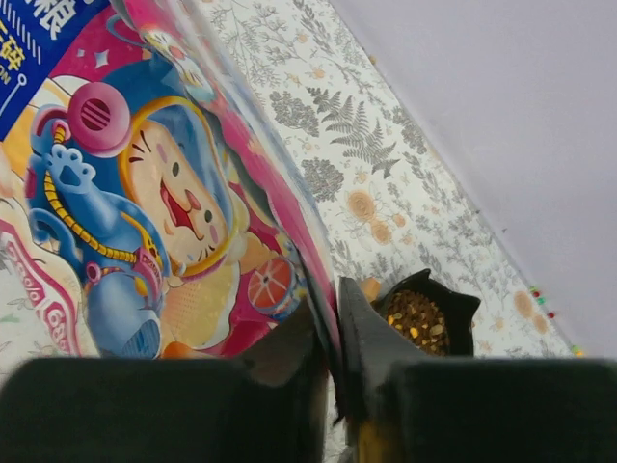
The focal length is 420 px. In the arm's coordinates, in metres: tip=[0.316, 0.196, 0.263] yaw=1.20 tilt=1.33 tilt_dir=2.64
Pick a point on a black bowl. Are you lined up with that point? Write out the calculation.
Black bowl: pixel (457, 304)
Spot straight below the gripper: (192, 366)
Error right in the picture ≈ 0.265 m
Error up in the picture ≈ 0.076 m
Picture right, in the arm's axes = (cos(yaw), sin(yaw)) = (cos(1.20), sin(1.20)) = (0.362, 0.932)
Picture up, in the arm's axes = (-sin(yaw), cos(yaw)) = (-0.932, 0.362)
Move = error right × picture right + error up × picture up = 0.265 × (0.362, 0.932) + 0.076 × (-0.932, 0.362) = (0.025, 0.274) m
Target = tip + move = (0.316, 0.196) + (0.025, 0.274) = (0.341, 0.470) m
Length of the move = √(0.025² + 0.274²) = 0.275 m
Lined up (within 0.02 m)? 0.275 ≥ 0.02, so no
